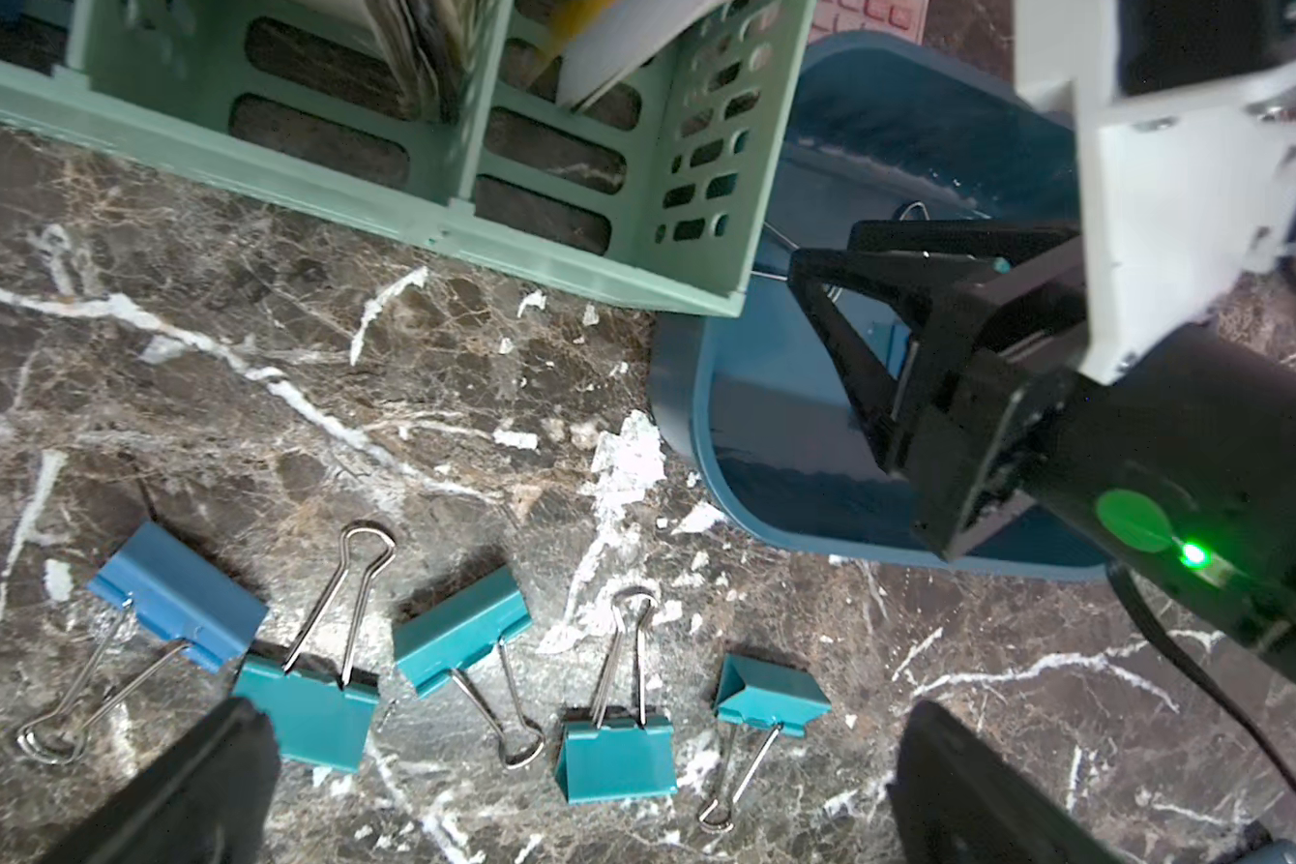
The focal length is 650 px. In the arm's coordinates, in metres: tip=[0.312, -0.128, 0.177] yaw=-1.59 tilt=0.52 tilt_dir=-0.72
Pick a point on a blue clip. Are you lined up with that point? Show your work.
Blue clip: pixel (190, 602)
Where the gripper would land: (430, 469)
Offset right in the image ≈ -0.079 m
Offset up in the image ≈ -0.031 m
Image right, in the arm's axes = (cos(yaw), sin(yaw)) = (cos(-1.59), sin(-1.59)) = (-0.019, -1.000)
Image up, in the arm's axes = (-sin(yaw), cos(yaw)) = (1.000, -0.019)
Move = offset right × image right + offset up × image up = -0.079 × (-0.019, -1.000) + (-0.031) × (1.000, -0.019) = (-0.029, 0.080) m
Target = tip + move = (0.312, -0.128) + (-0.029, 0.080) = (0.283, -0.048) m
Distance to move = √((-0.029)² + 0.080²) = 0.085 m
Lined up (within 0.02 m)? 0.085 ≥ 0.02, so no
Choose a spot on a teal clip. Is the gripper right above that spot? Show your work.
Teal clip: pixel (319, 711)
Where the gripper would land: (430, 469)
Offset right in the image ≈ -0.041 m
Offset up in the image ≈ -0.079 m
Image right, in the arm's axes = (cos(yaw), sin(yaw)) = (cos(-1.59), sin(-1.59)) = (-0.019, -1.000)
Image up, in the arm's axes = (-sin(yaw), cos(yaw)) = (1.000, -0.019)
Move = offset right × image right + offset up × image up = -0.041 × (-0.019, -1.000) + (-0.079) × (1.000, -0.019) = (-0.078, 0.043) m
Target = tip + move = (0.312, -0.128) + (-0.078, 0.043) = (0.234, -0.085) m
Distance to move = √((-0.078)² + 0.043²) = 0.089 m
Lined up (within 0.02 m)? 0.089 ≥ 0.02, so no
